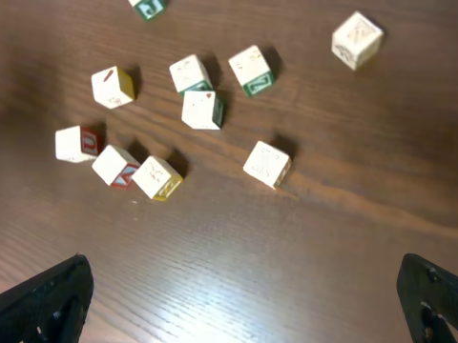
Query: Let me know the depth of the red-lettered block at (115,165). In millimeters, please. Just the number.
Result: 299
Query: I'm aiming for the red-lettered block at (115,165): left or right from here?
Result: left
